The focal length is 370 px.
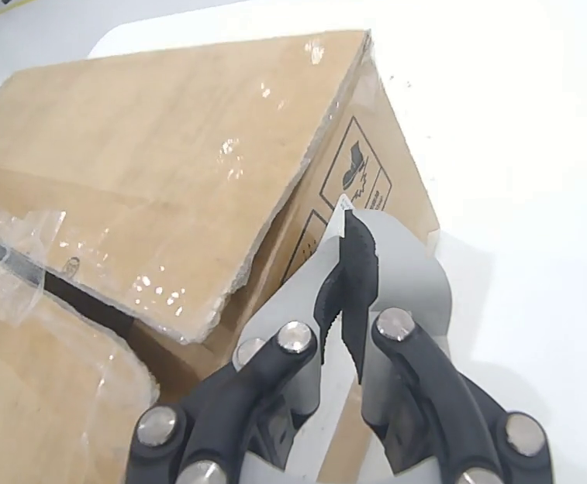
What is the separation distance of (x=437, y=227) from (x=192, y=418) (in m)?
0.22

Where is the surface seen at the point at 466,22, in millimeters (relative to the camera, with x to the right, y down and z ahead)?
(158, -207, 316)

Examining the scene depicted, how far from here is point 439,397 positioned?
0.07 meters

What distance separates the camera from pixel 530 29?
0.914 ft

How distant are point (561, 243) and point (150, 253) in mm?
231

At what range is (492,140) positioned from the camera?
0.852 ft

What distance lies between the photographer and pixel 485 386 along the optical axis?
20.5 cm

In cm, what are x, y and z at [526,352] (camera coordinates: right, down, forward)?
(13.6, 6.6, 20.0)

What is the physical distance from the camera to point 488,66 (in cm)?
28.6

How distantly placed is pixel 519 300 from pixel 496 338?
2.8 cm

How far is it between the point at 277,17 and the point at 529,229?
0.41 meters

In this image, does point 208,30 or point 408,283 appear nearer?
point 408,283

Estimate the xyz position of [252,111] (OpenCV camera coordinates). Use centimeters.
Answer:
(-1.5, -4.8, 13.9)

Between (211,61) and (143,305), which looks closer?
(143,305)

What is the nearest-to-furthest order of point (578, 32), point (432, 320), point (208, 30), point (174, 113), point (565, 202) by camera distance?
point (432, 320), point (174, 113), point (565, 202), point (578, 32), point (208, 30)

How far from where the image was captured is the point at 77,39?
2.58 m

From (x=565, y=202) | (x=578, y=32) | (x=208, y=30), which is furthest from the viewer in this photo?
(x=208, y=30)

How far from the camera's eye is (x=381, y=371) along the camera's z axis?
0.261ft

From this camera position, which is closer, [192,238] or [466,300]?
[192,238]

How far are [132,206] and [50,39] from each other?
137.53 inches

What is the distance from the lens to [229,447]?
65mm

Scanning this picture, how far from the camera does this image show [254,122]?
0.444ft

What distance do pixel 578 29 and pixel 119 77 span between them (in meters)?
0.34
